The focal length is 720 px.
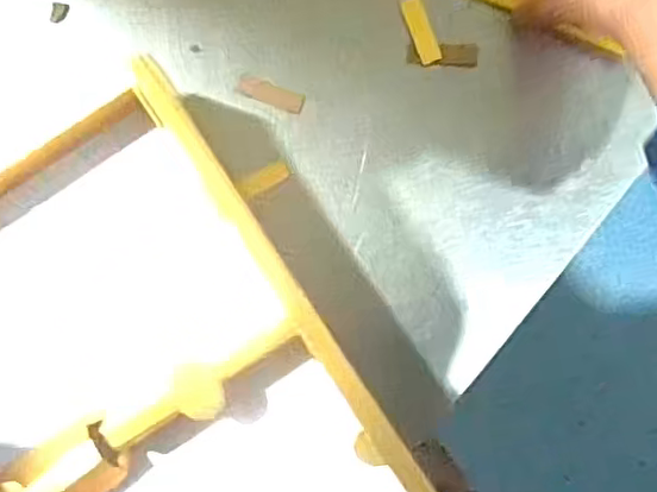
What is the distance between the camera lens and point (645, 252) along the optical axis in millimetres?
507

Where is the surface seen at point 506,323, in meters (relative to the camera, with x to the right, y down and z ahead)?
(0.133, 0.059, 0.550)

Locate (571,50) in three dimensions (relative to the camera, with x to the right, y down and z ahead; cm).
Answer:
(17.9, -14.4, 54.3)

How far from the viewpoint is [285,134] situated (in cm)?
53.9

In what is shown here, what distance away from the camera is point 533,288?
21.57 inches

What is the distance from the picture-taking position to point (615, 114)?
541 millimetres

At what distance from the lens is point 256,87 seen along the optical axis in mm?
543

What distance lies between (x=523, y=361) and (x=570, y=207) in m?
0.119

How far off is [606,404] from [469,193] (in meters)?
0.178

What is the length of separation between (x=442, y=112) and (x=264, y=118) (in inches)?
5.36

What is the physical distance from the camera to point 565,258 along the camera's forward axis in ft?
1.781

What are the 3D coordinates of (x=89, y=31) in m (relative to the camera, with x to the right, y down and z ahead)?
(-0.182, -0.164, 0.540)

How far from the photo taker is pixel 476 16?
1.786 ft

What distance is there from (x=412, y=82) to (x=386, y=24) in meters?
0.048

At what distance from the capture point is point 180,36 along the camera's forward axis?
1.777 ft

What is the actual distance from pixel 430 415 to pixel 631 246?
187 mm

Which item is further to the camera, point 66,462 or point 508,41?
point 508,41

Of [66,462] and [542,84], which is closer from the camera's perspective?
[66,462]

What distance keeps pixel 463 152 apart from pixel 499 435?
21.4 centimetres

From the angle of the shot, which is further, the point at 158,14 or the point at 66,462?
the point at 158,14

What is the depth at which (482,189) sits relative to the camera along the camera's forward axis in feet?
1.789
